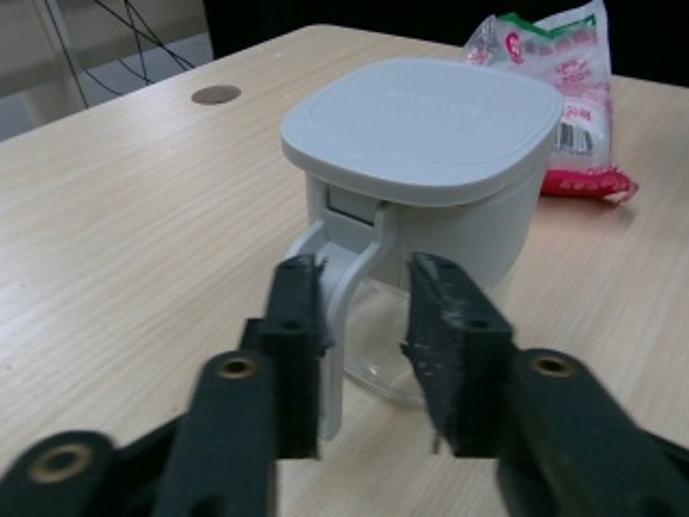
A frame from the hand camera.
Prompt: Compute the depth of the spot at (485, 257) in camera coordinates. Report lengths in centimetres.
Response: Roughly 12.8 centimetres

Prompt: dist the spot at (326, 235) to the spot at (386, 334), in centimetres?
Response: Roughly 10.9 centimetres

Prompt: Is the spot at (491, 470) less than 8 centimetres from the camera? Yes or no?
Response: No

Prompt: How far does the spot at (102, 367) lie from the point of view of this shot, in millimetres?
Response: Roughly 209 millimetres

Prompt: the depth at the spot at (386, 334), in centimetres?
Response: Roughly 22.4 centimetres

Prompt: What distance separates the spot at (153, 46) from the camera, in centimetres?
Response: Roughly 152.8 centimetres

